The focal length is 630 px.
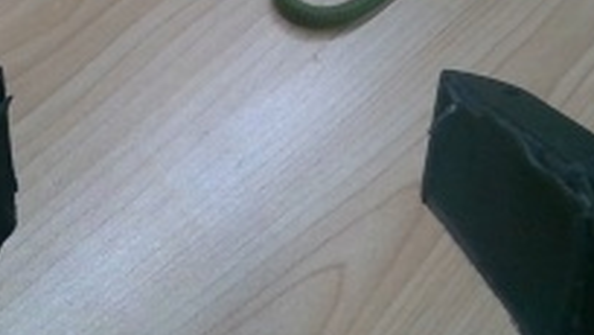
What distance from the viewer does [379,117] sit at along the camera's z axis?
212 millimetres

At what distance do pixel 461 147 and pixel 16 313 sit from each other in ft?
0.399

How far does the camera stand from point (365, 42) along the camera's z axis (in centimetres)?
22.6

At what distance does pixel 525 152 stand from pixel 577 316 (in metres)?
0.020

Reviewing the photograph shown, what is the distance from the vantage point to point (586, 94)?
0.767 ft

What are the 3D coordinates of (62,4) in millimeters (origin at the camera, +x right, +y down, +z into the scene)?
(-82, -57, 209)

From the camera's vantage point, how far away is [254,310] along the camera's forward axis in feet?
0.575

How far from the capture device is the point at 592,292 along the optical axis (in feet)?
0.270

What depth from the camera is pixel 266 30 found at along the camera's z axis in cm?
22.0

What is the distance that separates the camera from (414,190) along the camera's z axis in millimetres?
203

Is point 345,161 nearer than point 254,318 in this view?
No

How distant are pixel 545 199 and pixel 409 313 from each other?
10.5 centimetres

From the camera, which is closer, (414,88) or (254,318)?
(254,318)

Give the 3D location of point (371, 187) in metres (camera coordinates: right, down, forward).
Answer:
(0.021, 0.006, 0.200)

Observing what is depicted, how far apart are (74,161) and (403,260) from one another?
100 mm

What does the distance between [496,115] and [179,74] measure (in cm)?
13.0

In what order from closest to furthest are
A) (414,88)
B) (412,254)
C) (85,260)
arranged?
(85,260), (412,254), (414,88)

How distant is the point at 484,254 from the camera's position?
100 mm

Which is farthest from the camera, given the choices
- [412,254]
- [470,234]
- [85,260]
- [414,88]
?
[414,88]

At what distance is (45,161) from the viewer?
0.181 metres

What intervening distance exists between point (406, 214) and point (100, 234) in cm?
9.0

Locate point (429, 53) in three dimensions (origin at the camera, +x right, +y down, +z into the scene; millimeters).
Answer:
(45, -40, 229)

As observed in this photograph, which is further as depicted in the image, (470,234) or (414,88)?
(414,88)
